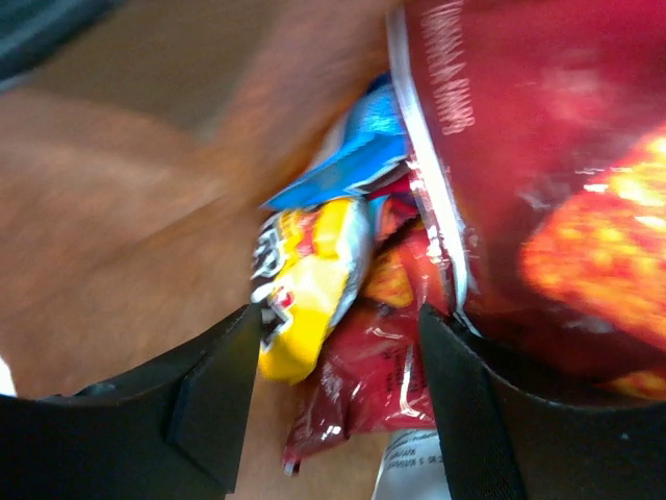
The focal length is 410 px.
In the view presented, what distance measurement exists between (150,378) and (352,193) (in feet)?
0.303

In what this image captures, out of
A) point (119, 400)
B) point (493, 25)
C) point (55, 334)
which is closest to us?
point (119, 400)

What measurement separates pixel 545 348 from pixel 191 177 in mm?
116

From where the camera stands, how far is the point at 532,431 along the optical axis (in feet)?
0.203

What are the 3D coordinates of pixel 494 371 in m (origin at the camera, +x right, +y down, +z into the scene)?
(0.032, 0.024, 0.085)

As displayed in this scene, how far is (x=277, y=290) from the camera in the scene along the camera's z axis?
0.163m

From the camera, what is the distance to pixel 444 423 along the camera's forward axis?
0.378ft

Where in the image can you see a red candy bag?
[364, 385]

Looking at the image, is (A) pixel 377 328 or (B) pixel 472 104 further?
(A) pixel 377 328

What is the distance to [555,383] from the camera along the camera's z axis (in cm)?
7.7

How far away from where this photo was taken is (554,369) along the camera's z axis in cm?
9.2

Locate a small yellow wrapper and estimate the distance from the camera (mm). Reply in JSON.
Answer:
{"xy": [313, 281], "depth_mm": 157}

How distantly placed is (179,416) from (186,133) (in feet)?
0.261

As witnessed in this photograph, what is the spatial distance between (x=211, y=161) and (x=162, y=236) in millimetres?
33

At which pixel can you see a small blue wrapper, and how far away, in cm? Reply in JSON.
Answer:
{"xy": [354, 156], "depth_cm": 13.7}

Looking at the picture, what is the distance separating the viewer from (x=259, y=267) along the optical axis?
17.2 centimetres

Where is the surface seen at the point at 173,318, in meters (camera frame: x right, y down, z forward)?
(-0.062, 0.023, 0.150)

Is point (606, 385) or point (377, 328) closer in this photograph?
point (606, 385)

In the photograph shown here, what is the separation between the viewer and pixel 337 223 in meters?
0.152

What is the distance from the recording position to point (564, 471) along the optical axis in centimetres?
5.7
